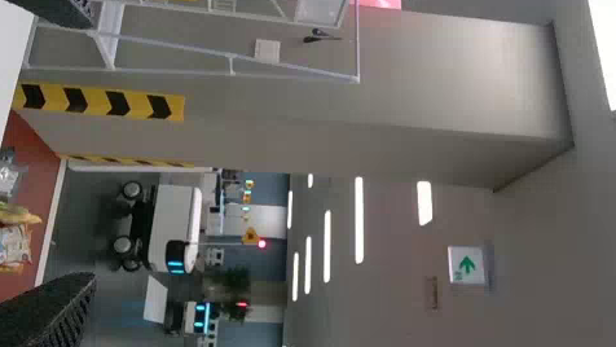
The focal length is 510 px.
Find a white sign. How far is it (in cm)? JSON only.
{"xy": [466, 262], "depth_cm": 320.6}
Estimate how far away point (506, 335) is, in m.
3.00
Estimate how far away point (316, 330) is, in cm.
878.6
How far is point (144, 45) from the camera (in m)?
2.45
